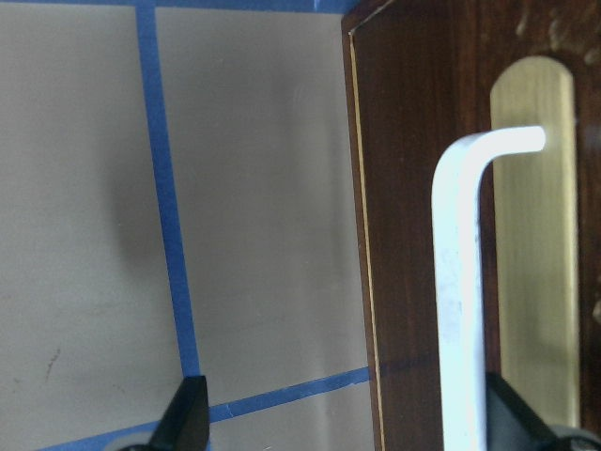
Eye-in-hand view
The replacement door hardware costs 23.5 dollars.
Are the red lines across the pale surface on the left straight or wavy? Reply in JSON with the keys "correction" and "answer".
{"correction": "the lines are blue, not red", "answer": "straight"}

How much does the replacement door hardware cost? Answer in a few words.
23.5 dollars

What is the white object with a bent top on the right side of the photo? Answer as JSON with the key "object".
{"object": "handle"}

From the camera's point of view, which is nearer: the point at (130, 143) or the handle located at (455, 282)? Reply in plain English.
The handle located at (455, 282) is nearer the lens.

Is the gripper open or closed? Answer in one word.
Open

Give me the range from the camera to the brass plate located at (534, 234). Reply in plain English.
Somewhere near 0.146 m.

